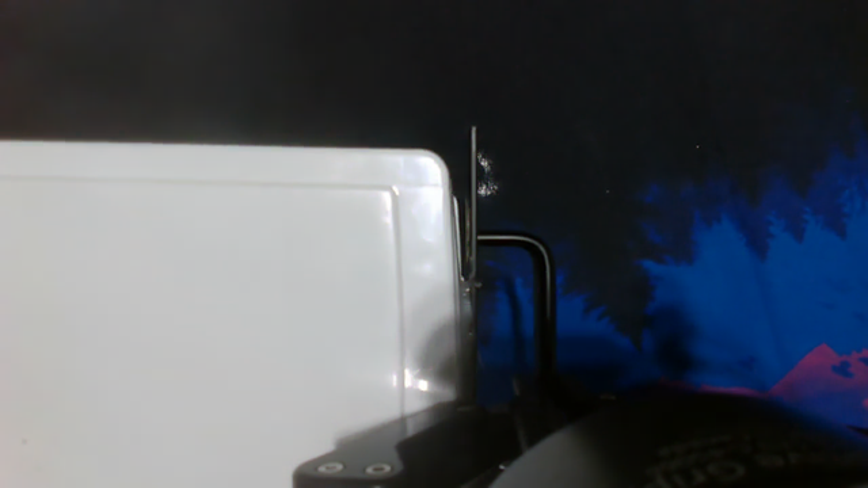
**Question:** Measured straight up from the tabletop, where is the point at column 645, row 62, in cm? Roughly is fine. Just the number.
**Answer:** 0

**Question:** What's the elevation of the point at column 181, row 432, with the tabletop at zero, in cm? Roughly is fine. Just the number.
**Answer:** 20

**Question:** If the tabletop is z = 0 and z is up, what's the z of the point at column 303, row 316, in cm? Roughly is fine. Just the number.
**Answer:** 20

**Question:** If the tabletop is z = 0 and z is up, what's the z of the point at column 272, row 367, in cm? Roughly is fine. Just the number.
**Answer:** 20

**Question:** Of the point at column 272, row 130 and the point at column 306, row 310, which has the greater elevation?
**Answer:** point at column 306, row 310

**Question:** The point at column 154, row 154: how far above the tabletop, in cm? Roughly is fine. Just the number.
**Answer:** 20

